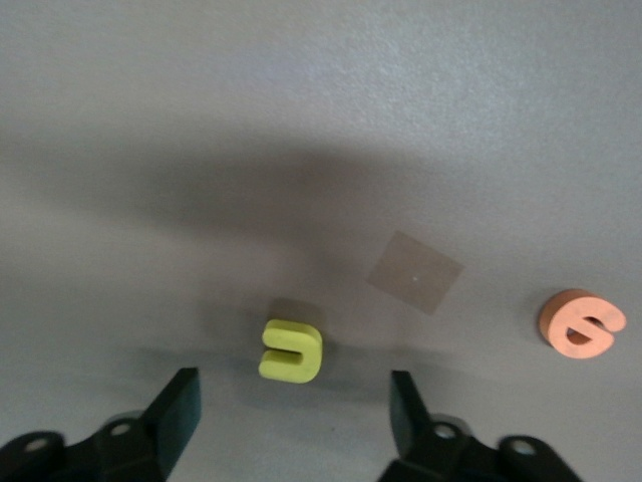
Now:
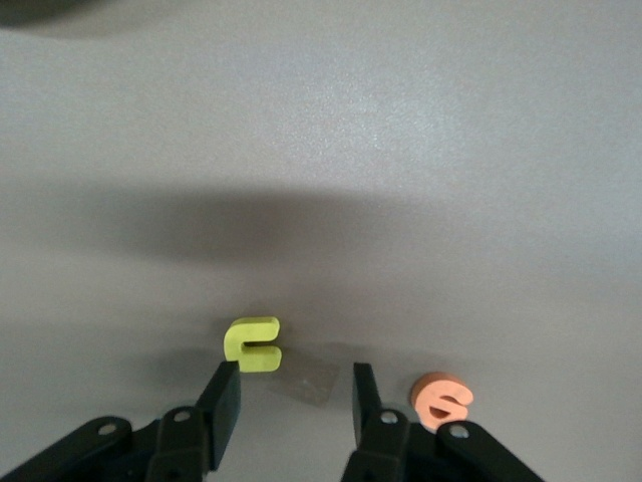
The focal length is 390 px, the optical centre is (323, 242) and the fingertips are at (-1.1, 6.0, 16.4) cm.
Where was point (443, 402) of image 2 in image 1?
[586, 324]
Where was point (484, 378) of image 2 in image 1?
[636, 304]
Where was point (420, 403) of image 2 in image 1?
[557, 322]
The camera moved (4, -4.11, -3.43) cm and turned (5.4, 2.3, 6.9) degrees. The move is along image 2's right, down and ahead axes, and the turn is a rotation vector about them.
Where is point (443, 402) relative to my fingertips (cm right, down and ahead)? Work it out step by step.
In image 1: (586, 324)
Lens distortion: small
With the camera's turn undone = (586, 324) rotated by (-5.4, -2.3, -6.9) degrees = (579, 329)
Parallax in x = 579 - 443 = 136 px
Pixels from centre = 579 - 323 = 256 px
Depth = (focal length * move right - pixels from centre * move ahead) / parallax = (390 * 4 - 256 * (-3.43)) / 136 = (1560 - (-878.08)) / 136 = 2438.08 / 136 = 17.9 cm
Right of the camera = (x - centre x) * depth / focal length = (443 - 323) * 17.9 / 390 = 5.5 cm
Down from the camera = (y - centre y) * depth / focal length = (402 - 242) * 17.9 / 390 = 7.3 cm
Offset = (right, down, depth) - fingertips = (5.5, 7.3, 17.9) - (-1.1, 6.0, 16.4) = (6.6, 1.3, 1.5) cm
Between the fingers? no
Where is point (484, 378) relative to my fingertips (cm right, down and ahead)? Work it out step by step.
In image 1: (636, 304)
Lens distortion: small
With the camera's turn undone = (636, 304) rotated by (-5.4, -2.3, -6.9) degrees = (623, 303)
Parallax in x = 623 - 484 = 139 px
Pixels from centre = 623 - 323 = 300 px
Depth = (focal length * move right - pixels from centre * move ahead) / parallax = (390 * 4 - 300 * (-3.43)) / 139 = (1560 - (-1029)) / 139 = 2589 / 139 = 18.6 cm
Right of the camera = (x - centre x) * depth / focal length = (484 - 323) * 18.6 / 390 = 7.7 cm
Down from the camera = (y - centre y) * depth / focal length = (378 - 242) * 18.6 / 390 = 6.5 cm
Offset = (right, down, depth) - fingertips = (7.7, 6.5, 18.6) - (-1.1, 6.0, 16.4) = (8.8, 0.5, 2.2) cm
Between the fingers? no
